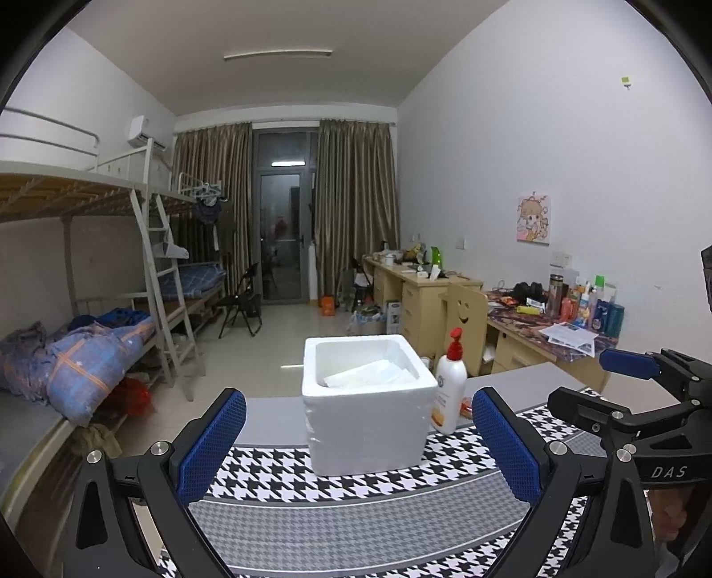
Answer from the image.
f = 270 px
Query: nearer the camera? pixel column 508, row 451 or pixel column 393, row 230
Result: Pixel column 508, row 451.
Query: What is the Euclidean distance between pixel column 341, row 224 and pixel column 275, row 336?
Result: 182 cm.
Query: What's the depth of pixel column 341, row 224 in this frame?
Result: 366 cm.
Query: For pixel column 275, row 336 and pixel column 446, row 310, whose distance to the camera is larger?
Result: Pixel column 275, row 336.
